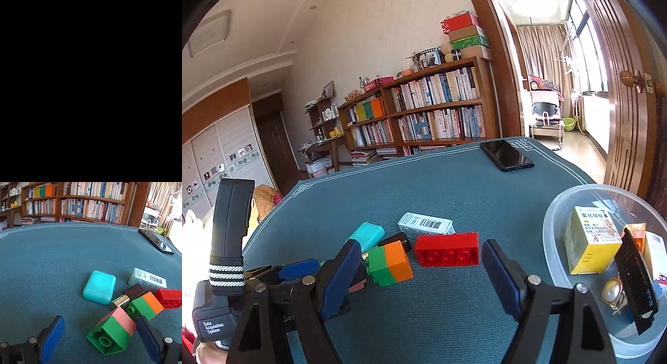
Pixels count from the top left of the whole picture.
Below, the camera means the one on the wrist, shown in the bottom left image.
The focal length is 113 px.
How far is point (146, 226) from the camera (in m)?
2.48
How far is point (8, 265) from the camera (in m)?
0.17
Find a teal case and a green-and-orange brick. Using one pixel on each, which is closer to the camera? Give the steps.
Teal case: pixel (99, 286), depth ~ 15.6 cm
Green-and-orange brick: pixel (145, 306), depth ~ 12.9 cm
Compare the depths: 12.9 < 15.6
Closer to the camera: green-and-orange brick
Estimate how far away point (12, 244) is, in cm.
22.9
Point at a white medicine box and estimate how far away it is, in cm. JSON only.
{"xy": [147, 279], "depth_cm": 17.1}
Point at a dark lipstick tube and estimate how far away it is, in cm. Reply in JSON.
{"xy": [127, 296], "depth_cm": 15.1}
